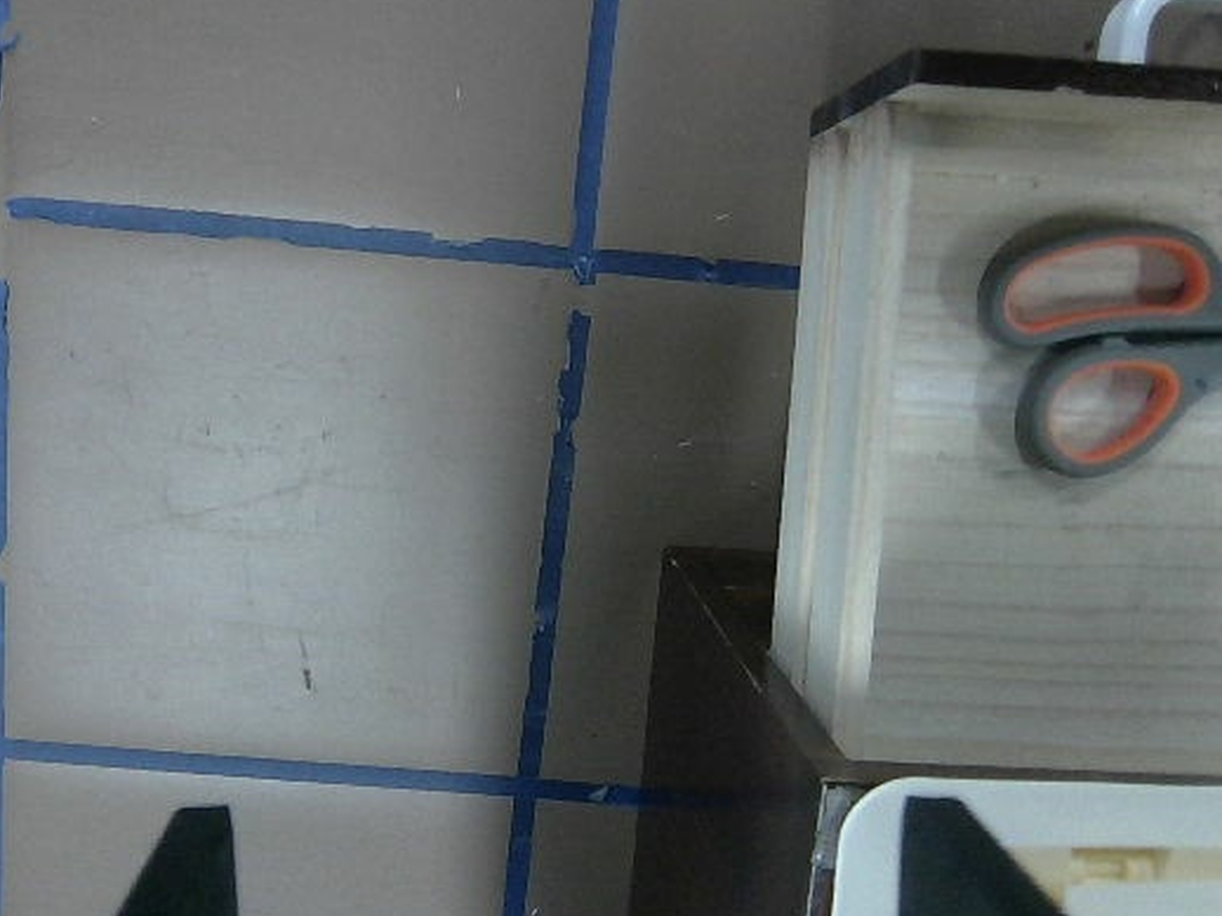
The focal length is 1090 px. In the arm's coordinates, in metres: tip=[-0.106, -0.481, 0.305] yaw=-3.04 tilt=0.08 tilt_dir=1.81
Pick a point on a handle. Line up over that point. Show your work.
Handle: at (1067, 269)
Spot straight below the gripper: (496, 440)
Gap right in the image ≈ 0.177 m
Gap up in the image ≈ 0.075 m
Image right, in the arm's axes = (cos(yaw), sin(yaw)) = (cos(-3.04), sin(-3.04)) = (-0.995, -0.101)
Image up, in the arm's axes = (-sin(yaw), cos(yaw)) = (0.101, -0.995)
Move = gap right × image right + gap up × image up = 0.177 × (-0.995, -0.101) + 0.075 × (0.101, -0.995) = (-0.169, -0.093) m
Goal = tip + move = (-0.106, -0.481) + (-0.169, -0.093) = (-0.275, -0.574) m
Distance to move = √((-0.169)² + (-0.093)²) = 0.193 m
Lined up before the move (within 0.02 m)? 0.193 ≥ 0.02, so no
